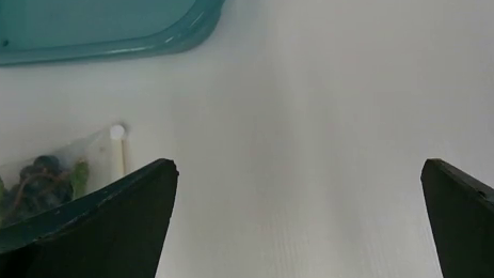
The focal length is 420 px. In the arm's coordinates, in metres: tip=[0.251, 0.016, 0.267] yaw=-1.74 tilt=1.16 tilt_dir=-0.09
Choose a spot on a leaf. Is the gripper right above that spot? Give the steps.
Leaf: pixel (79, 175)
Where the gripper would land: (344, 205)
Gap right in the picture ~ -0.276 m
Gap up in the picture ~ 0.029 m
Picture right, in the arm's axes = (cos(yaw), sin(yaw)) = (cos(-1.74), sin(-1.74)) = (-0.168, -0.986)
Picture up, in the arm's axes = (-sin(yaw), cos(yaw)) = (0.986, -0.168)
Move = gap right * picture right + gap up * picture up = -0.276 * (-0.168, -0.986) + 0.029 * (0.986, -0.168) = (0.075, 0.267) m
Target = tip + move = (0.251, 0.016) + (0.075, 0.267) = (0.326, 0.283) m
Distance to move = sqrt(0.075**2 + 0.267**2) = 0.277 m
Lined up (within 0.02 m)? 0.277 >= 0.02, so no
